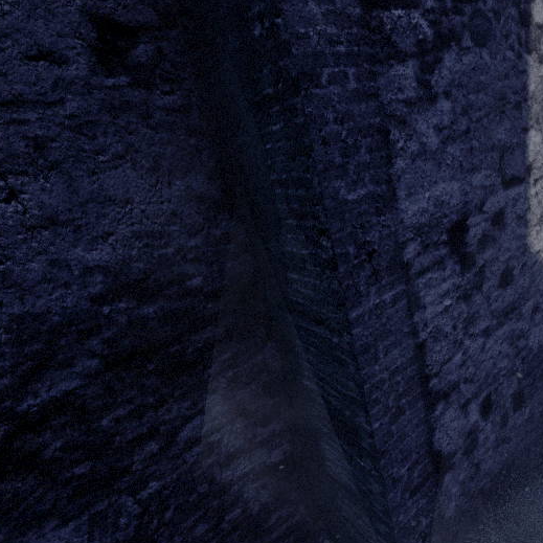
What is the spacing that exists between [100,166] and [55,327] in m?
0.80

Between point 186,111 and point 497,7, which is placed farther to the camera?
point 497,7

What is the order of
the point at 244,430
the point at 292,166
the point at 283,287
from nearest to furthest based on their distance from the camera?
the point at 292,166
the point at 283,287
the point at 244,430

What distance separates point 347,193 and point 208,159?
2.88ft

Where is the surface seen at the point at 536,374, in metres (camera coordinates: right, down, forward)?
(2.12, 0.82, 2.69)

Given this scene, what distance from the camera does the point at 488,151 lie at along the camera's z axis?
6.90 ft

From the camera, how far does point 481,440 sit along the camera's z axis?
2294 mm

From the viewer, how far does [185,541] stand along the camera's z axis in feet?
6.68

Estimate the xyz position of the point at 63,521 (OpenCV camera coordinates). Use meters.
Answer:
(-1.04, 1.24, 1.66)

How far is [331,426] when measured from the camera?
207 centimetres

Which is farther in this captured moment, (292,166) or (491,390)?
(491,390)

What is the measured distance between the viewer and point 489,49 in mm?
2039

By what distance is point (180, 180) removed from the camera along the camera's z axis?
6.09 feet

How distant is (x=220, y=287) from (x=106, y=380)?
0.78 meters

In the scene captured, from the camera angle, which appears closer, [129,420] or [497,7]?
[129,420]

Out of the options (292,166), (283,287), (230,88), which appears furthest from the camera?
(283,287)

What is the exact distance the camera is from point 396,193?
168 centimetres

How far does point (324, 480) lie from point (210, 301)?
1.57 metres

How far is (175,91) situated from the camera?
1805 millimetres

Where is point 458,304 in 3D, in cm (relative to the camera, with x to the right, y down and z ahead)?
(114, 20, 204)

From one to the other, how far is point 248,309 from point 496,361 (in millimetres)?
1764

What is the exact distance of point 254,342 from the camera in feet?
7.25

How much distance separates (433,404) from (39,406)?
209cm
